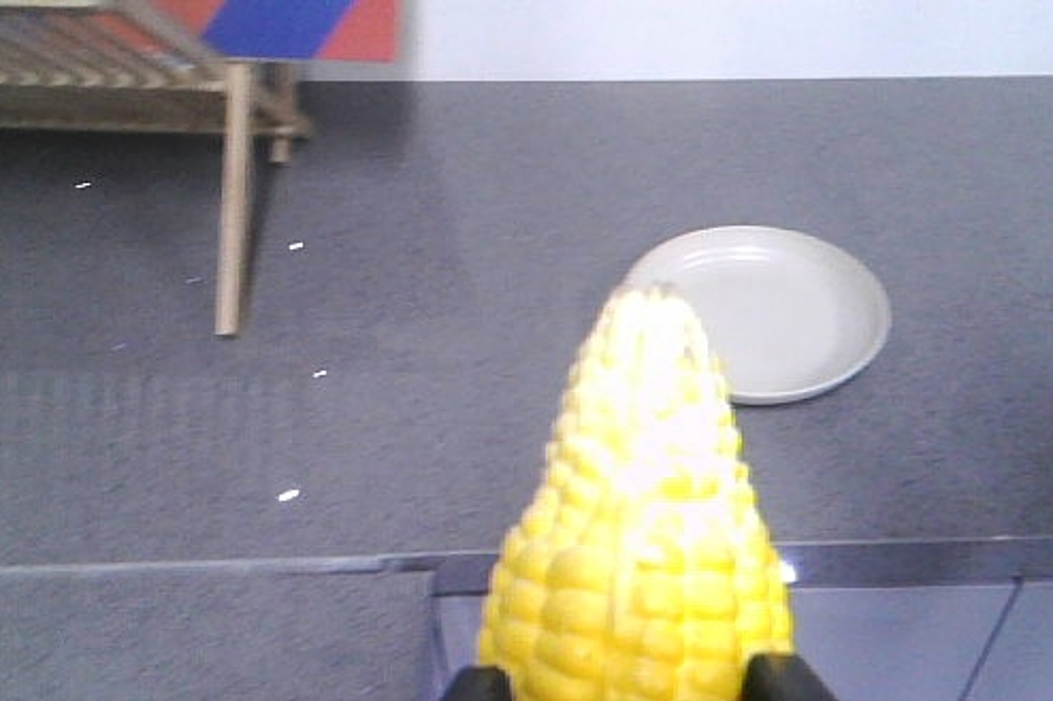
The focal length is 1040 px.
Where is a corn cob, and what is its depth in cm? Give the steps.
Location: (638, 591)
Opposite edges: (480, 656), (747, 656)
Size in the image = 747 - 480 = 267 px
Physical size: about 3.0 cm
Distance = focal length * physical size / size in the image = 1040 * 3.0 / 267 = 11.7 cm
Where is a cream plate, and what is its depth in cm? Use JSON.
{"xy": [794, 314], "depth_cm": 81.2}
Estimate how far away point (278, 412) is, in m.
0.74
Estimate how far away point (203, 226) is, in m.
0.88
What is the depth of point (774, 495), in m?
0.70
